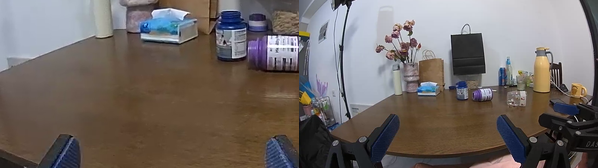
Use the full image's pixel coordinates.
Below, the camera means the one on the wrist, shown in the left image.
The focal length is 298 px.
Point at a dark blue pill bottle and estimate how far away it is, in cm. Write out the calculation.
Location: (230, 36)
Endpoints: (215, 35), (247, 35)
Apparent span = 247 − 215 = 32 px
Physical span ≈ 6.4 cm
Distance = focal length × physical span ÷ apparent span = 298 × 6.4 ÷ 32 = 59.6 cm
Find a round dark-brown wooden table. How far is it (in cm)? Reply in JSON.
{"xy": [177, 116], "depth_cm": 38.4}
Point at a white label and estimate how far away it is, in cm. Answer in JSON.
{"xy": [275, 53], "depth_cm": 50.2}
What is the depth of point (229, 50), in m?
0.595
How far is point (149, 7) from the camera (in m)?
0.983
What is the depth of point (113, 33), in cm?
100.9
